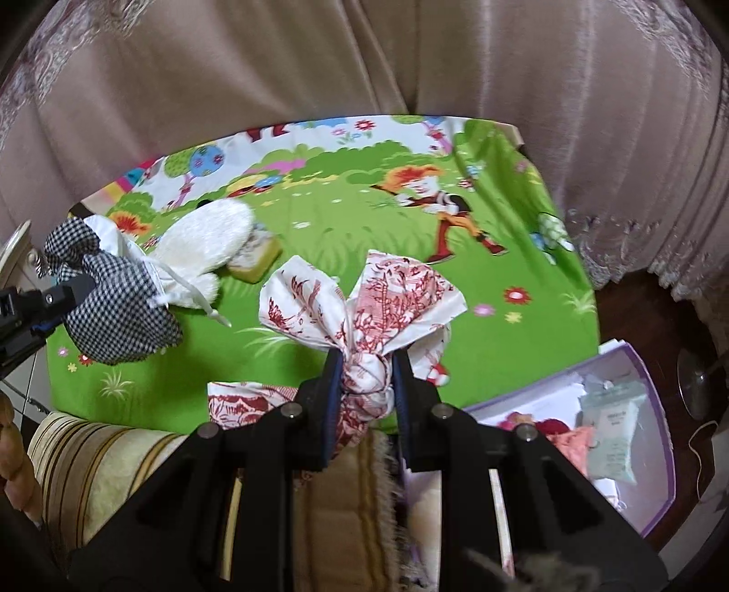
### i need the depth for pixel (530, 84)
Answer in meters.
0.414 m.

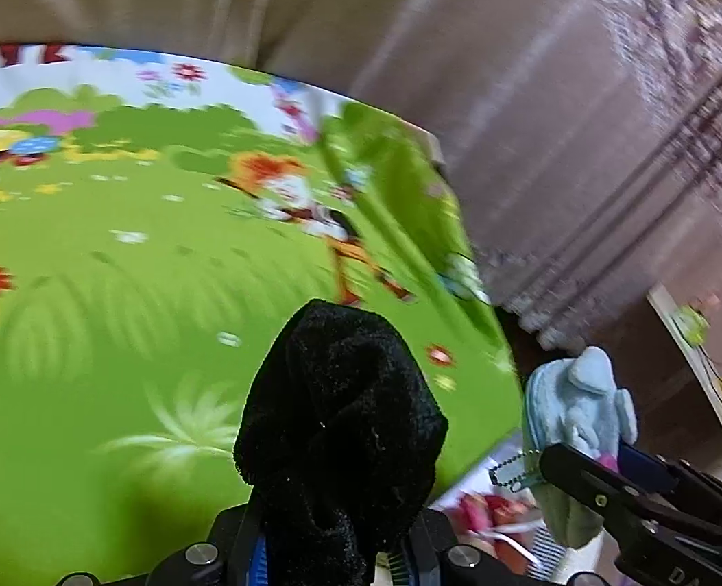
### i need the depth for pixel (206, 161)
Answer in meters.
0.445 m.

